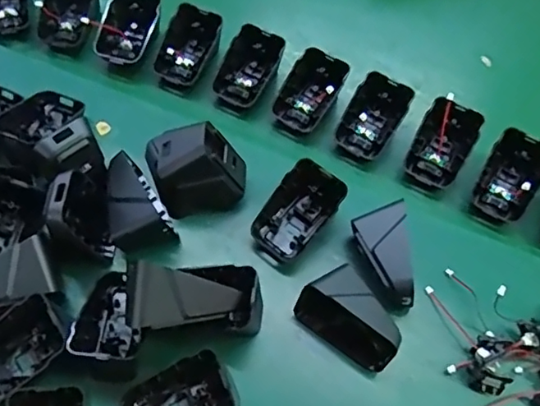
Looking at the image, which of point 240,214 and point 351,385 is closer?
point 351,385

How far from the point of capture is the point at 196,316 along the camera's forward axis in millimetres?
330

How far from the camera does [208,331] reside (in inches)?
14.52

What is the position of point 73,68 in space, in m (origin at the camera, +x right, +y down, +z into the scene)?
(-0.176, -0.120, 0.495)

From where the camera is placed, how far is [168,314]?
1.059 feet

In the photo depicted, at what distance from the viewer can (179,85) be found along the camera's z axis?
47.8 centimetres

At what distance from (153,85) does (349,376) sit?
0.294 metres

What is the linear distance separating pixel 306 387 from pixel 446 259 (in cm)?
13.7

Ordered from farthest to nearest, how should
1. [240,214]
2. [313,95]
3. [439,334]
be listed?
[313,95]
[240,214]
[439,334]

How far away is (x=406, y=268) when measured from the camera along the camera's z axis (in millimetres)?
361

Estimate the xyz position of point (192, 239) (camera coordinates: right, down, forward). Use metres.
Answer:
(-0.058, 0.027, 0.414)

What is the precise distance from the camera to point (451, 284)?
0.396m

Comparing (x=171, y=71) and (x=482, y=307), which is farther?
(x=171, y=71)

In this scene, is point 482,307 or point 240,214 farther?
point 240,214

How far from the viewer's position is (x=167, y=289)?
320 millimetres

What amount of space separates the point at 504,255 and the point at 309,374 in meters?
0.172

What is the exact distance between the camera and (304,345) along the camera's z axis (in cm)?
37.7

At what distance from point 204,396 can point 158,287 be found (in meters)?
0.080

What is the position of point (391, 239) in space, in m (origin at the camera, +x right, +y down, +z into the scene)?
(0.081, 0.025, 0.372)

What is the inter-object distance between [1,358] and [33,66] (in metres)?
0.264

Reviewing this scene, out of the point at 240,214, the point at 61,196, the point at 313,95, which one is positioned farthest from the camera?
the point at 313,95

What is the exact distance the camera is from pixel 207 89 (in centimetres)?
48.5

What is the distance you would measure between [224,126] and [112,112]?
0.313 ft
